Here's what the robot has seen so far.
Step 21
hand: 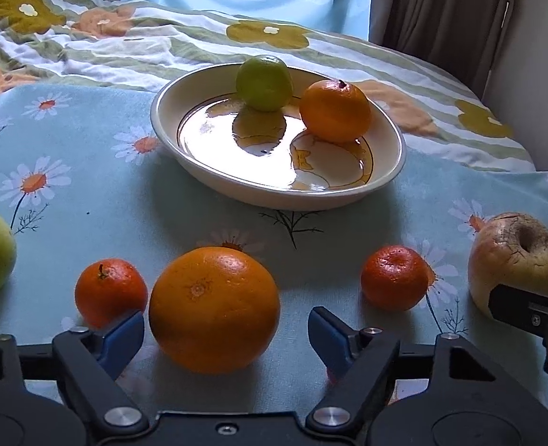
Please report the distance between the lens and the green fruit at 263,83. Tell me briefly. Roughly 28.9 cm from the viewpoint.
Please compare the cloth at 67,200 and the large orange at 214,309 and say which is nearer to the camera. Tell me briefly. The large orange.
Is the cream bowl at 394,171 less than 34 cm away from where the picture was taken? Yes
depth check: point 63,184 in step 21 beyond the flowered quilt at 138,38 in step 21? No
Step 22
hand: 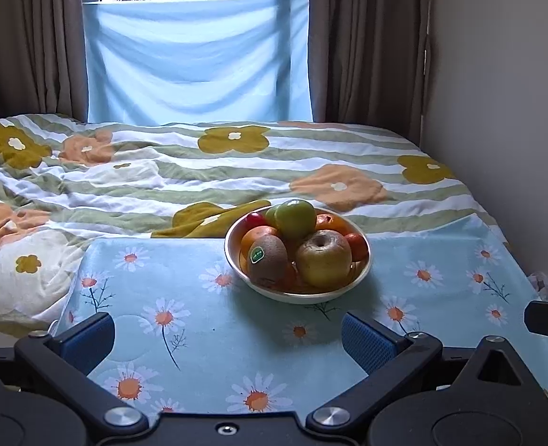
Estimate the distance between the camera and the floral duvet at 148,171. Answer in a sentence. I'd say 109.9 cm.
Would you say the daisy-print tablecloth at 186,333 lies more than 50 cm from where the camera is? No
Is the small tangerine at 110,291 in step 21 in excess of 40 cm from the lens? No
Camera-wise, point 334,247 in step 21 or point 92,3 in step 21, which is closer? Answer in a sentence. That would be point 334,247 in step 21.
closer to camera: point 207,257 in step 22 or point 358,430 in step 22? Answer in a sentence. Point 358,430 in step 22 sits closer.
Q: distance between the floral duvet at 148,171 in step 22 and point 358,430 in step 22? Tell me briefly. About 114.3 cm, straight-line.
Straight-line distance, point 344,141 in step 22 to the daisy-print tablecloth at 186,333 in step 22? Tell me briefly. Somewhere around 112.4 cm.
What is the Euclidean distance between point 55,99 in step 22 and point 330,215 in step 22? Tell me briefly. 157.2 cm or so.
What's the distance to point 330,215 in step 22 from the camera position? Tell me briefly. Somewhere near 52.1 cm.
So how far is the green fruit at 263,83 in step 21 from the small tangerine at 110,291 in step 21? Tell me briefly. 21.9 cm or so.
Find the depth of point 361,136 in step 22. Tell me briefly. Approximately 139.0 cm.
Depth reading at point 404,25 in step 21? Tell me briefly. About 124.5 cm.
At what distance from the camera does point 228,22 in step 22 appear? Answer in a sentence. Point 228,22 in step 22 sits about 149.4 cm away.
